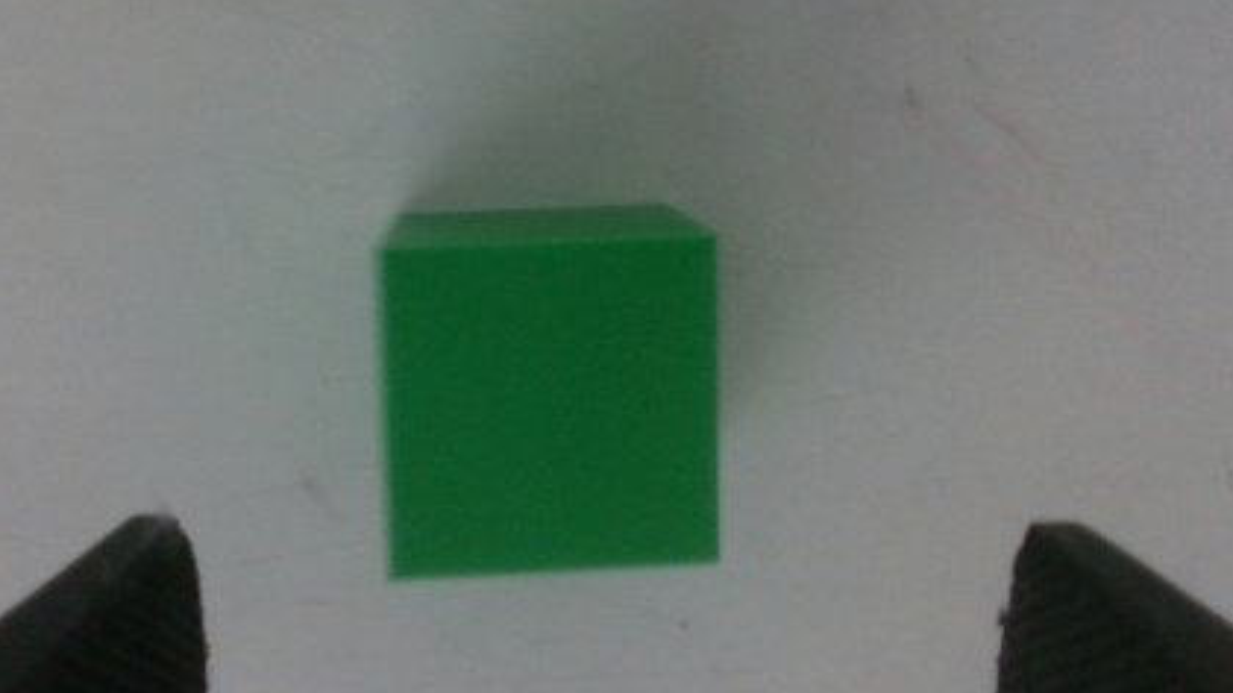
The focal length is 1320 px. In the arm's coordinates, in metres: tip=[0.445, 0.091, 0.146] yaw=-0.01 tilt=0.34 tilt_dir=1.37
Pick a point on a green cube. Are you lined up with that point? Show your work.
Green cube: pixel (550, 392)
Going straight down, the gripper lands at: (531, 469)
Error right in the picture ≈ 0.003 m
Error up in the picture ≈ 0.011 m
Picture right, in the arm's axes = (cos(yaw), sin(yaw)) = (cos(-0.01), sin(-0.01)) = (1.000, -0.010)
Picture up, in the arm's axes = (-sin(yaw), cos(yaw)) = (0.010, 1.000)
Move = error right · picture right + error up · picture up = 0.003 · (1.000, -0.010) + 0.011 · (0.010, 1.000) = (0.003, 0.011) m
Target = tip + move = (0.445, 0.091) + (0.003, 0.011) = (0.448, 0.102) m
Distance to move = √(0.003² + 0.011²) = 0.011 m
Lined up (within 0.02 m)? 0.011 < 0.02, so yes
